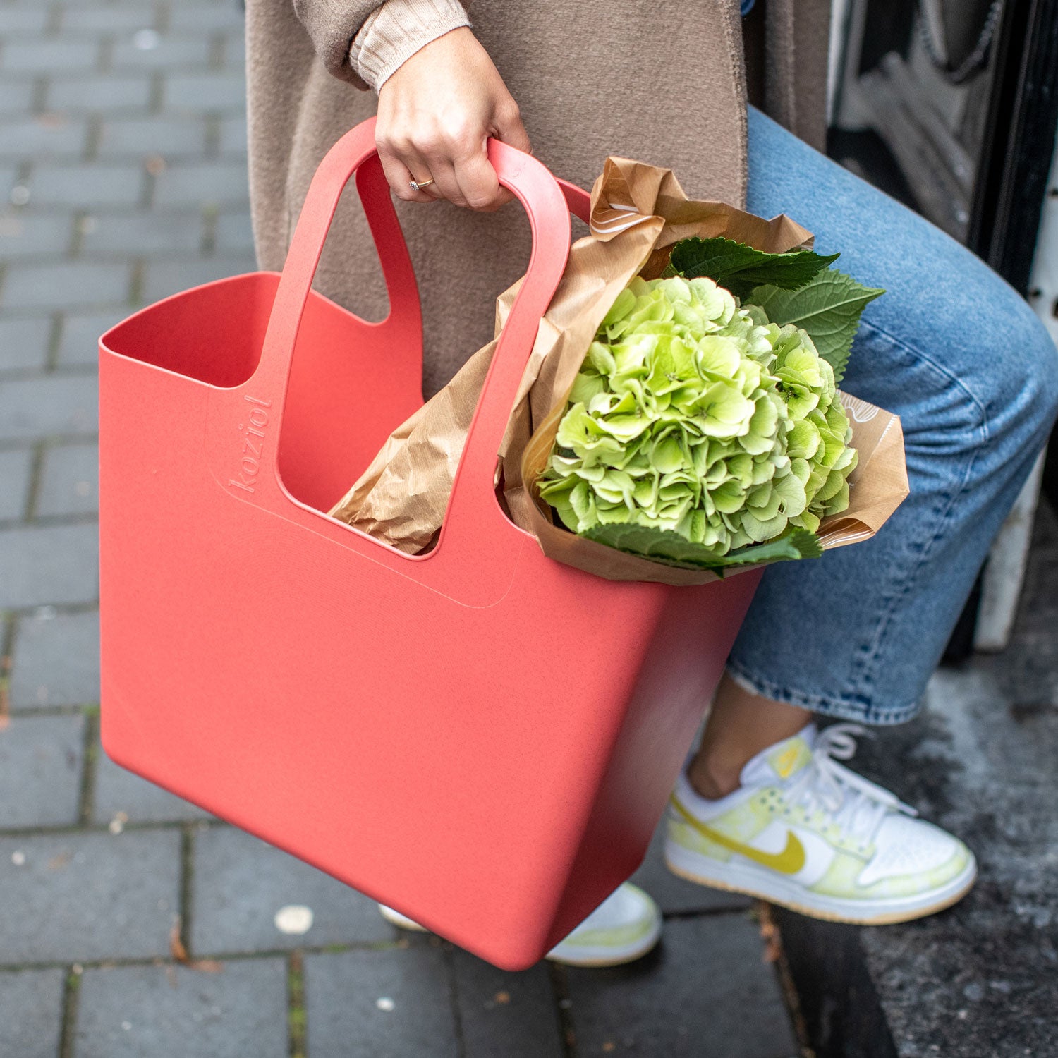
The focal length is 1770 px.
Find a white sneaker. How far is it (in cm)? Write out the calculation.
Pixel: (817, 838)
Opposite edges: (669, 804), (975, 872)
Size in the image = √((975 - 669)² + (872 - 804)²) = 313 px
True size ≈ 30.0 cm
Distance from the camera = focal length · true size / size in the image = 1770 · 30.0 / 313 = 169.6 cm
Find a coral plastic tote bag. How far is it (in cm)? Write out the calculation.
Pixel: (372, 642)
Opposite edges: (188, 293), (569, 928)
Size in the image = √((569 - 188)² + (928 - 293)²) = 741 px
True size ≈ 53.9 cm
Distance from the camera = focal length · true size / size in the image = 1770 · 53.9 / 741 = 128.7 cm
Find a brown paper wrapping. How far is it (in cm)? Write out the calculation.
Pixel: (550, 378)
Opposite edges: (330, 513), (808, 242)
Size in the image = √((808 - 330)² + (513 - 242)²) = 549 px
True size ≈ 36.2 cm
Distance from the camera = focal length · true size / size in the image = 1770 · 36.2 / 549 = 116.7 cm
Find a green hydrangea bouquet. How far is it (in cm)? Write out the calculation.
Pixel: (713, 410)
Opposite edges: (624, 550), (812, 252)
Size in the image = √((812 - 624)² + (550 - 252)²) = 352 px
True size ≈ 22.1 cm
Distance from the camera = focal length · true size / size in the image = 1770 · 22.1 / 352 = 111.1 cm
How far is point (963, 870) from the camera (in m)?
1.673
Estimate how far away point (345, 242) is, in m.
1.415
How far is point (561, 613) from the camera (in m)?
1.178
